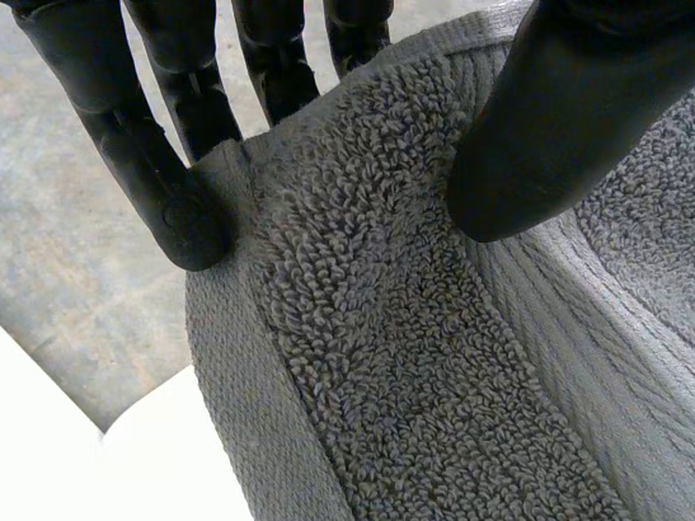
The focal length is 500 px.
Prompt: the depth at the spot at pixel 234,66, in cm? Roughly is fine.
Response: Somewhere near 63 centimeters.

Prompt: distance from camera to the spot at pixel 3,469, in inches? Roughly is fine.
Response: Around 18 inches.

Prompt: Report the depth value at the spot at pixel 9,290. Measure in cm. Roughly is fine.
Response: It's 61 centimeters away.

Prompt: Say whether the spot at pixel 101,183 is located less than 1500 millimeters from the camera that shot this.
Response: Yes.

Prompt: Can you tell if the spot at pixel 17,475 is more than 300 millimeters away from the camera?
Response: Yes.

